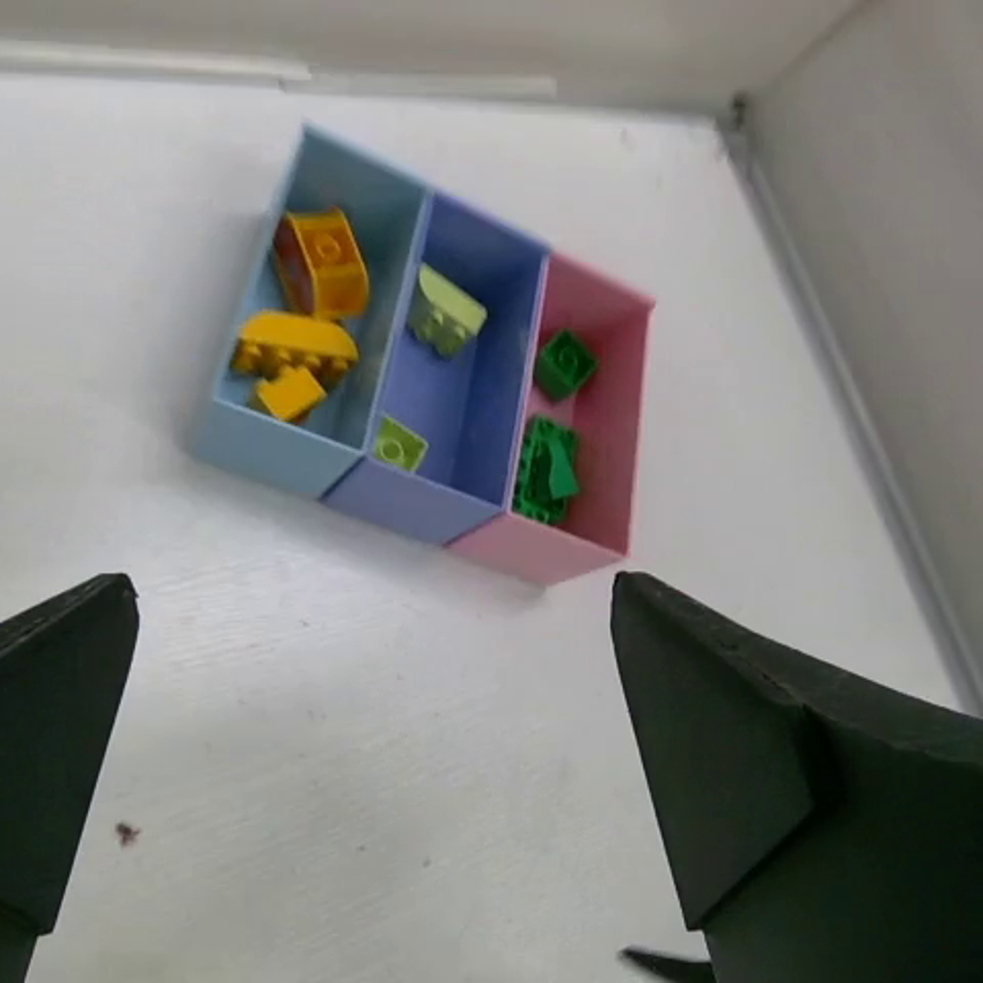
How far the fingers are from the light blue bin located at x=230, y=420?
(1) 118 mm (2) 228 mm
=> (2)
What's the range from the camera to the pink bin located at x=609, y=441?
(1) 870 mm (2) 462 mm (3) 1639 mm
=> (2)
How far off are the gripper fingertips from the darker blue bin located at x=486, y=369?
(1) 83 mm (2) 168 mm (3) 340 mm (4) 686 mm
=> (3)
left or right of the jaws: the pink bin located at x=609, y=441
(1) right (2) left
=> (1)
